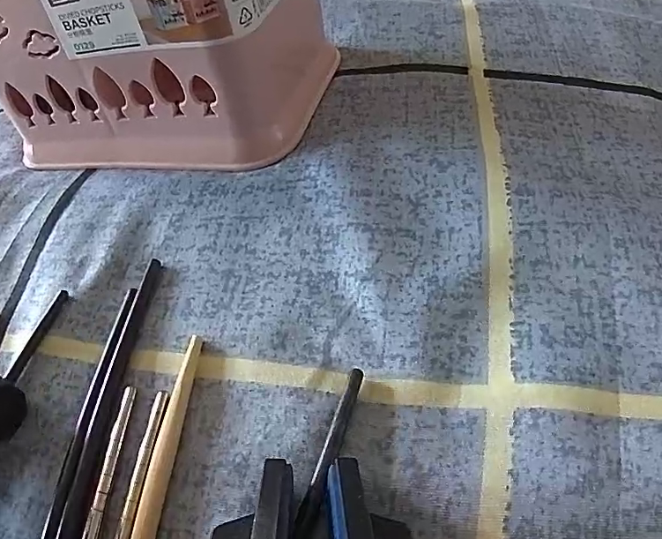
Query: between the surface at [335, 361] and the surface at [421, 185] which is further from camera
Result: The surface at [421, 185]
Query: How far into the scene is the surface at [248, 181], counting from the camera?
Result: 194 millimeters
Query: What's the range from the camera to the surface at [198, 505]?
Result: 122 millimeters
Query: Ranking the surface at [622, 161] and the surface at [333, 422] by distance from the camera, which comes out farther?
Result: The surface at [622, 161]
